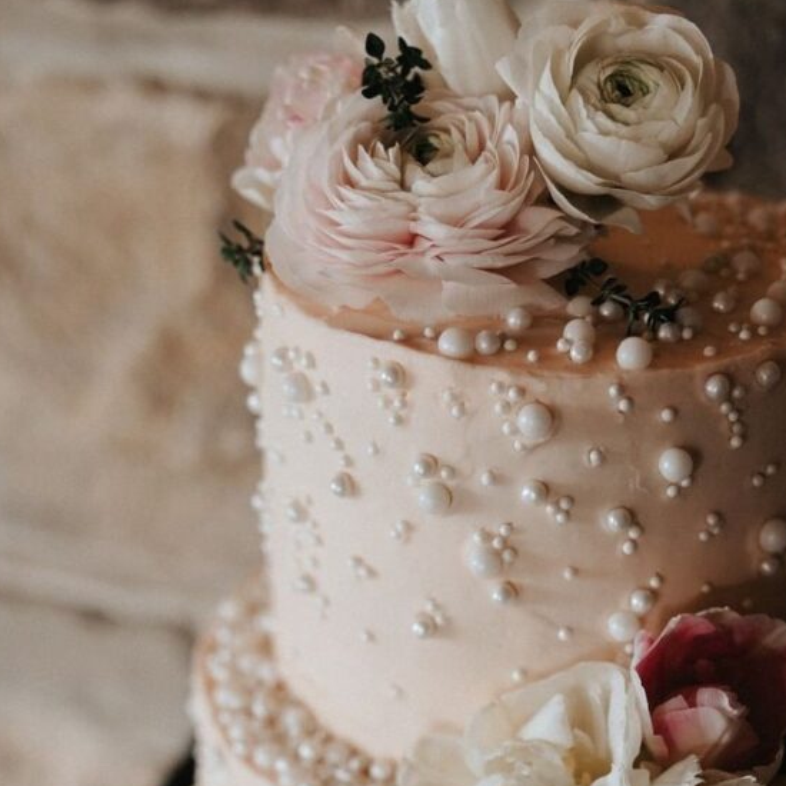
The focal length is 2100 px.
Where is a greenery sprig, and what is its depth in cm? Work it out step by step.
Pixel: (622, 296)
Endpoints: (566, 270), (673, 322)
Span in pixels = √((673 - 566)² + (322 - 270)²) = 119 px
True span ≈ 2.9 cm
Depth = focal length · true span / span in pixels = 2100 · 2.9 / 119 = 51.2 cm
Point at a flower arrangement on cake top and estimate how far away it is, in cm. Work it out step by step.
Pixel: (482, 147)
Endpoints: (226, 243), (732, 73)
Span in pixels = √((732 - 226)² + (243 - 73)²) = 534 px
True span ≈ 12.5 cm
Depth = focal length · true span / span in pixels = 2100 · 12.5 / 534 = 49.2 cm
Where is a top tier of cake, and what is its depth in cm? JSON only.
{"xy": [560, 469], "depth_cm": 50.3}
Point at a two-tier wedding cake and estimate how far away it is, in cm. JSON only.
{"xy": [512, 660], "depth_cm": 53.0}
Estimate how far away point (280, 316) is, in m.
0.52
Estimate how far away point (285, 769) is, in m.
0.57
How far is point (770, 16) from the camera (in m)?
0.69
